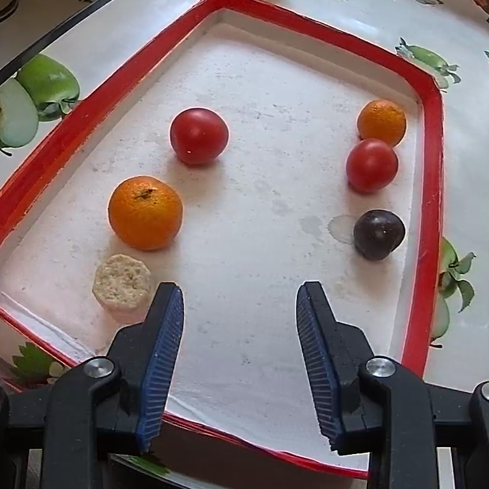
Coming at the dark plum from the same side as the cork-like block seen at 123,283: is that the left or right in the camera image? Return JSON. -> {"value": "left"}
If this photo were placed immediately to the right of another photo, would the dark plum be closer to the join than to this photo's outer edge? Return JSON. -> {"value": "no"}
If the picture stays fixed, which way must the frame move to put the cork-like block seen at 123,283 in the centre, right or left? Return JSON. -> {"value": "left"}
